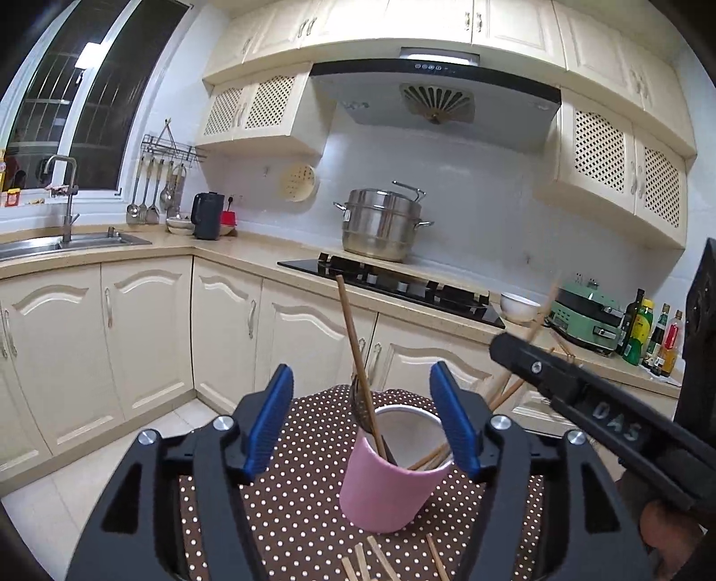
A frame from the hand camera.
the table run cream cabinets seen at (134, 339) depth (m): 0.780
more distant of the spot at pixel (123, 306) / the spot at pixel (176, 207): spot at pixel (176, 207)
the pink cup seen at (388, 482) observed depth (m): 0.166
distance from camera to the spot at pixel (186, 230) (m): 1.199
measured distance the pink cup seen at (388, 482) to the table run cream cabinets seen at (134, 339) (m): 1.074
